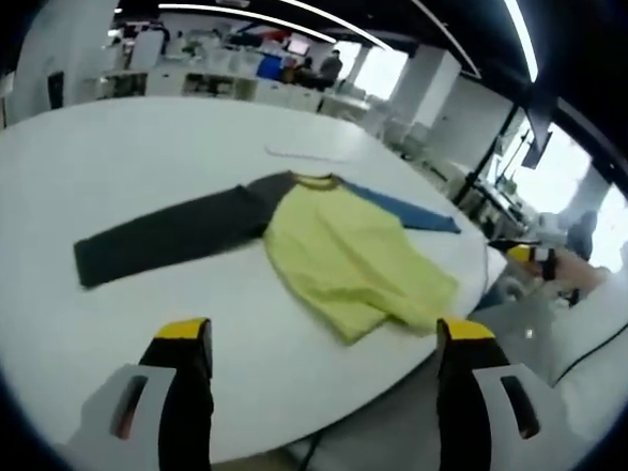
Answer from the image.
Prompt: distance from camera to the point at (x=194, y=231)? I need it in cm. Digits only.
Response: 29.6

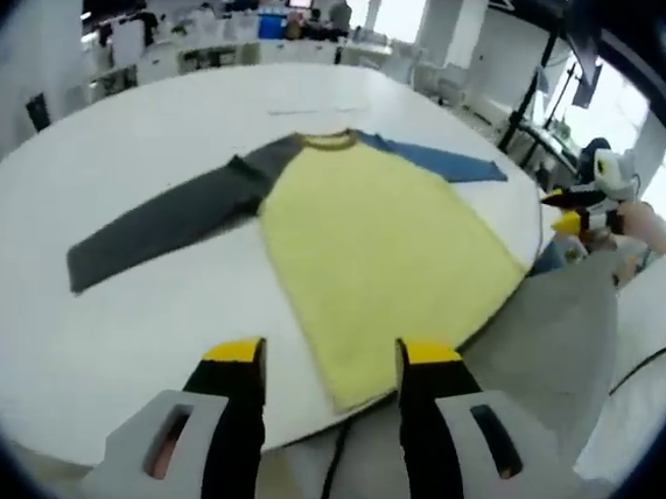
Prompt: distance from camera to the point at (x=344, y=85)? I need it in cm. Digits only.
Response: 75.7

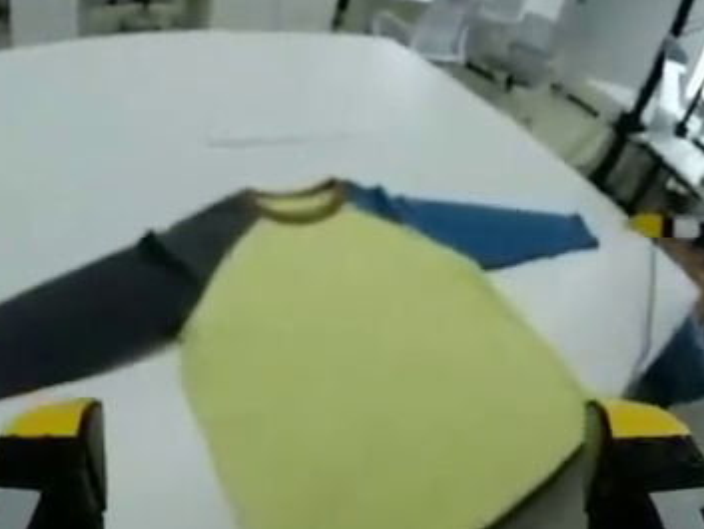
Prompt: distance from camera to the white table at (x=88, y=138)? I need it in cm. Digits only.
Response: 52.0

